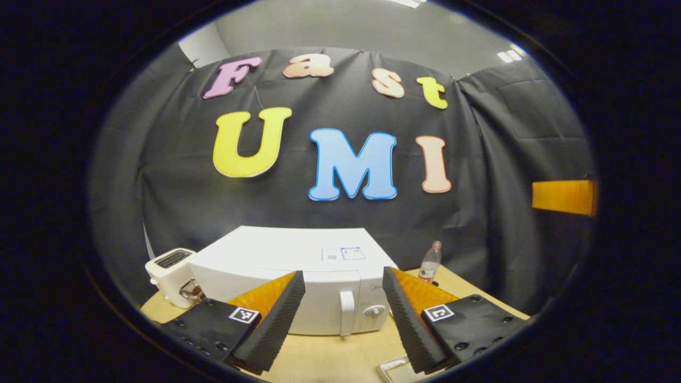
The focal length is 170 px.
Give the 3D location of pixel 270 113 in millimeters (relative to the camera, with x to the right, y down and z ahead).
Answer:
(-294, -391, 593)

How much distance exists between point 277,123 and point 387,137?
1.539 ft

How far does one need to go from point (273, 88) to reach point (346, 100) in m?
0.347

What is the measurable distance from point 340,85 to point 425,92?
0.508 metres

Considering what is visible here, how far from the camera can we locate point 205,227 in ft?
1.741

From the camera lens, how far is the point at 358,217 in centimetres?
66.8

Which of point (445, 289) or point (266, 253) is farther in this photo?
point (445, 289)

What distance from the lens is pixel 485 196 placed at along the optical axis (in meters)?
0.691

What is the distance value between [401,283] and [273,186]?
23.16 inches

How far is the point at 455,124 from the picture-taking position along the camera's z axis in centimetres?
74.3

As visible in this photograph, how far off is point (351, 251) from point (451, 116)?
1003mm

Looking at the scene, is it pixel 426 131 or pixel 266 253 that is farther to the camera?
pixel 426 131

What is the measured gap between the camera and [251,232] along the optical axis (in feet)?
1.531

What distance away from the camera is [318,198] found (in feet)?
2.113

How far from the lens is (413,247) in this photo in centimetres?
69.6

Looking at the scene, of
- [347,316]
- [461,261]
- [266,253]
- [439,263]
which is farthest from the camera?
[461,261]

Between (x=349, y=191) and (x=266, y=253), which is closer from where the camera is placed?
(x=266, y=253)

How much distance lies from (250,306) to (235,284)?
9.15 inches

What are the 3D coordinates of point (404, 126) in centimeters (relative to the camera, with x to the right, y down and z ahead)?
(29.9, -36.5, 69.6)

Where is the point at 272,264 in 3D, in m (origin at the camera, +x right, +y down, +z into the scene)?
(-0.130, 0.153, 0.286)

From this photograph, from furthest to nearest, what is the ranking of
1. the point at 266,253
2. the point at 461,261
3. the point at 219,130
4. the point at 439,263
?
the point at 461,261 > the point at 219,130 > the point at 439,263 > the point at 266,253

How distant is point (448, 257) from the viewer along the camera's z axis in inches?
26.85

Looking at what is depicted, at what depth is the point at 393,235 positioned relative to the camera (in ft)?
2.268
